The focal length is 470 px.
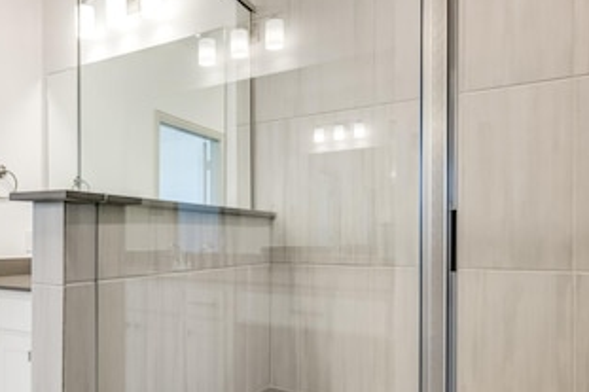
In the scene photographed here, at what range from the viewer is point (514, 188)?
1.54 metres

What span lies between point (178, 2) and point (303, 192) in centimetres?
88

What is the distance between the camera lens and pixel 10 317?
1851 mm

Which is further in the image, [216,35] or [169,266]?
[216,35]

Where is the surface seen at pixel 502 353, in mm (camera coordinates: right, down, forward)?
(613, 486, 1509)

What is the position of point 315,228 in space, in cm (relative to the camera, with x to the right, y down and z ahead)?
(4, 9, 130)

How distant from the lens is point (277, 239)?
4.51 ft

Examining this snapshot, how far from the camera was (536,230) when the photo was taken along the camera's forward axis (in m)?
1.51

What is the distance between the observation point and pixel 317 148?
4.38 feet

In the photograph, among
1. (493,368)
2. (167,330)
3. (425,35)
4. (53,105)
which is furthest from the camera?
(53,105)

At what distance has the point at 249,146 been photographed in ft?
4.92

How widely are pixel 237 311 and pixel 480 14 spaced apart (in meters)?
1.17

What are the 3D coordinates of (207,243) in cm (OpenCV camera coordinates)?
(-27, 15, 137)

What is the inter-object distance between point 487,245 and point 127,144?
1.17 metres

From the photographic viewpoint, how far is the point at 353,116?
127cm

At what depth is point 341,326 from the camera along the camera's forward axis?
124 cm

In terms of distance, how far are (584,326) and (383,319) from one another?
0.67 meters

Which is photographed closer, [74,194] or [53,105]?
[74,194]

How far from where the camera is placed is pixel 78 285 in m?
1.05

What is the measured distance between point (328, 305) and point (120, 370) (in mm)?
579

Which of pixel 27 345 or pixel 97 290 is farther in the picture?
pixel 27 345

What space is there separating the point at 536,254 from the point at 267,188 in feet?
2.66

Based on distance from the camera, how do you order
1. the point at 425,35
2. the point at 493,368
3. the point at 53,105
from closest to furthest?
the point at 425,35, the point at 493,368, the point at 53,105
